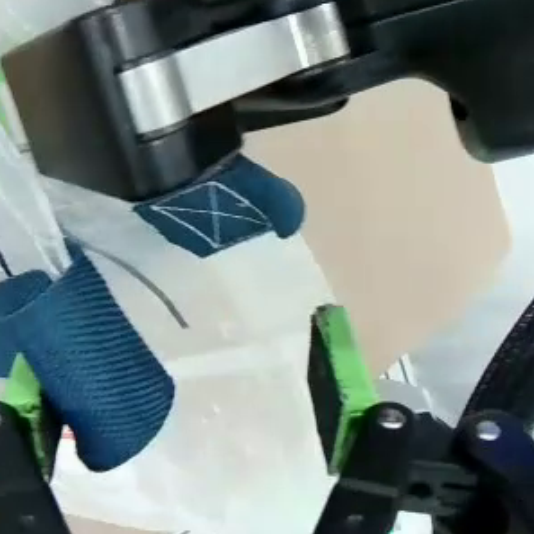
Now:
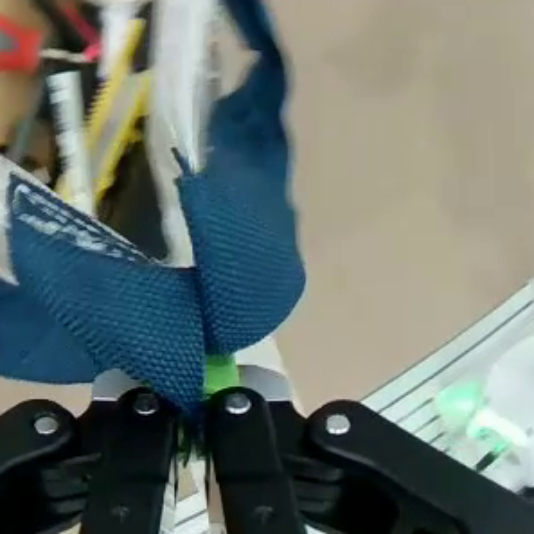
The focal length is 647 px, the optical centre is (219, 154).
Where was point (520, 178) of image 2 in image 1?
[369, 282]
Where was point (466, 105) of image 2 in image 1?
[309, 214]
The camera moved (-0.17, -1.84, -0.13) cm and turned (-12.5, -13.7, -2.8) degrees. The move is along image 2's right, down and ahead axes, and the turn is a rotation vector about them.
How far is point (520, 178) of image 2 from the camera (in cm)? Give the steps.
Match in image 1: (369, 282)
Lens distortion: too large to triangulate
Depth by eye ≈ 55.7 cm
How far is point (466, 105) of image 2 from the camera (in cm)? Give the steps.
Match in image 1: (309, 214)
Lens distortion: too large to triangulate
Depth by eye ≈ 52.8 cm
